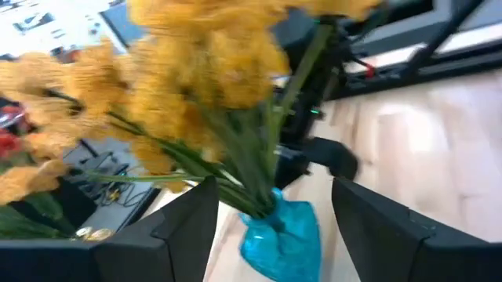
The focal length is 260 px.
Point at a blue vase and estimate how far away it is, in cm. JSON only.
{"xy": [283, 234], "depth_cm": 23.8}
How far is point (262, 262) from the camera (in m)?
0.25
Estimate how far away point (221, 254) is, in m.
0.37
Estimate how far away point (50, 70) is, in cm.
10.8
